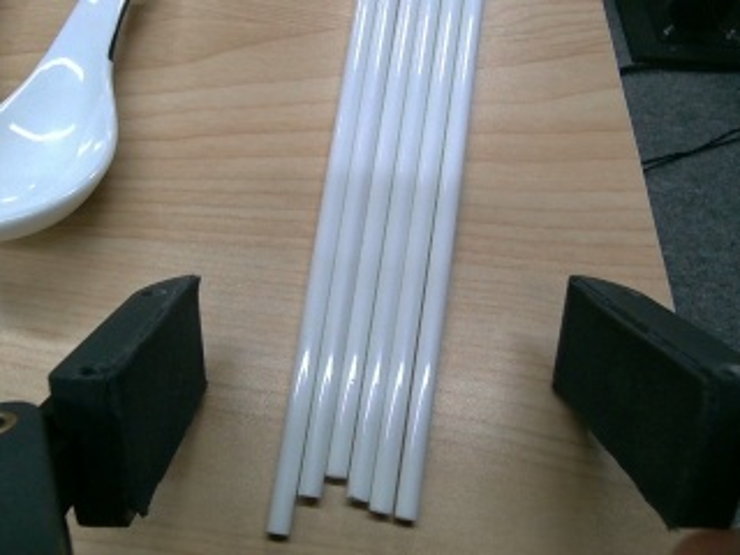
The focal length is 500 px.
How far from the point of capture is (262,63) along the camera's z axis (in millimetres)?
151

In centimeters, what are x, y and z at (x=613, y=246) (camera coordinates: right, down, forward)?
(5.8, -0.7, 12.4)

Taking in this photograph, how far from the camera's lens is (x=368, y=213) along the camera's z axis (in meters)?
0.12

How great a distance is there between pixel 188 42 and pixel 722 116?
132.7cm

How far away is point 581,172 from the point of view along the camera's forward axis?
135 millimetres

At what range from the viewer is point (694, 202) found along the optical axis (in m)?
1.03

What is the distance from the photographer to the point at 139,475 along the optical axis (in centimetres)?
6.5

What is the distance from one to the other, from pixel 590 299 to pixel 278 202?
7.5 cm

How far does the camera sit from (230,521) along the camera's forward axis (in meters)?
0.09

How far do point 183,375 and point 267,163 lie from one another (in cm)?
7.0

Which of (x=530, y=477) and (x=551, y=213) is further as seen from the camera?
(x=551, y=213)

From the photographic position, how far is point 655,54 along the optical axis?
1.21 meters

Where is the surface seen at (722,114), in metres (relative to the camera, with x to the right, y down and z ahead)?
(0.778, -0.361, 1.156)

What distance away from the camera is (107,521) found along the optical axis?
0.06m

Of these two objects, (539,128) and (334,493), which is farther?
(539,128)

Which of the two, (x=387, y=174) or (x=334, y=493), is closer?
(x=334, y=493)

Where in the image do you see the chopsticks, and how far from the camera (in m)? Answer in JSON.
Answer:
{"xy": [387, 267], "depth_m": 0.114}

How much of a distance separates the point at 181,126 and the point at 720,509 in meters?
0.14
